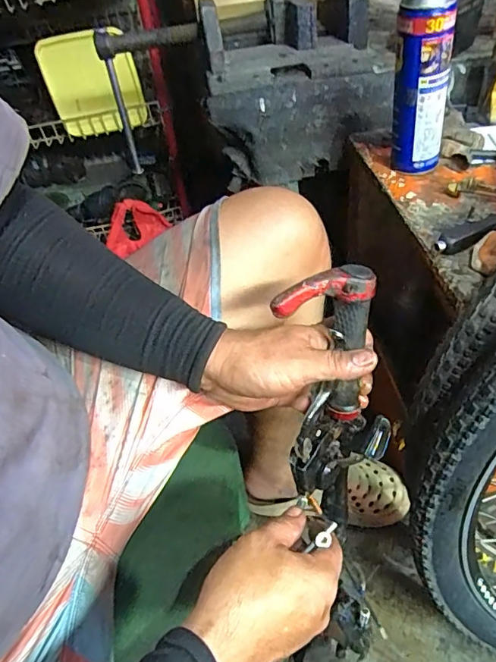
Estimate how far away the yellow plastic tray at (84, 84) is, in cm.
108.8
